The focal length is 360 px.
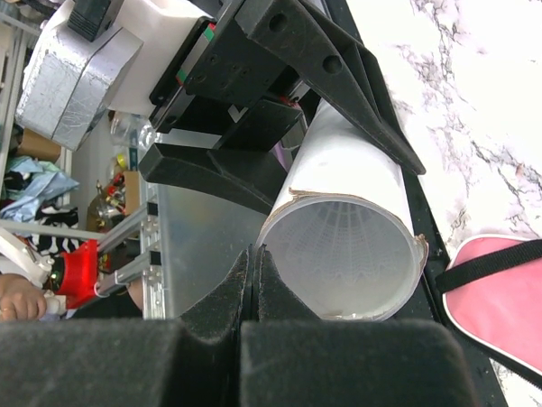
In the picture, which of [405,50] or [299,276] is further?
[405,50]

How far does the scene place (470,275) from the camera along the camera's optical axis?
32.4 cm

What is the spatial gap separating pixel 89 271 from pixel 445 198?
83.9 centimetres

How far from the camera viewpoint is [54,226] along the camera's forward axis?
5.768ft

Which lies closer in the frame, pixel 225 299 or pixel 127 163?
pixel 225 299

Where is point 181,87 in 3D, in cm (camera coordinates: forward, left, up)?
(17.0, 4.3, 5.5)

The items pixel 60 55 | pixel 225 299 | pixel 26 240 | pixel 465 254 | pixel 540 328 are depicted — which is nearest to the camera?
pixel 225 299

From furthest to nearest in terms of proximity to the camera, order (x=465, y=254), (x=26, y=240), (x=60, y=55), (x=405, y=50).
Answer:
(x=26, y=240) > (x=405, y=50) > (x=465, y=254) > (x=60, y=55)

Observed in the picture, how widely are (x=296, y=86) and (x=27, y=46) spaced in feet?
8.275

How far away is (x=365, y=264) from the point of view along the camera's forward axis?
15.5cm

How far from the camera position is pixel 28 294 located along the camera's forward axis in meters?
0.819

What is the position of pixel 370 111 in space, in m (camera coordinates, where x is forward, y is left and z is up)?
(0.171, -0.048, 0.044)

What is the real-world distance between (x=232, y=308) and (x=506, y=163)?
0.368 meters

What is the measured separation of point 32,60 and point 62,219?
1943 millimetres

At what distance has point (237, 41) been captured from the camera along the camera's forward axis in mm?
156

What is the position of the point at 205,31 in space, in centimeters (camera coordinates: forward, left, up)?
(15.4, 2.8, 7.4)

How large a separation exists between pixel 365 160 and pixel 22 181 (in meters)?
2.095

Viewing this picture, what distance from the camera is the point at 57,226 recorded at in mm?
1766

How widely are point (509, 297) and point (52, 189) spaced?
2.018 metres

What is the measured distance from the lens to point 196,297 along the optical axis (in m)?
0.643

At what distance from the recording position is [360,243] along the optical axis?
154 mm

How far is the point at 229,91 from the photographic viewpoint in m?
0.179

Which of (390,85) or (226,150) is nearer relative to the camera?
(226,150)
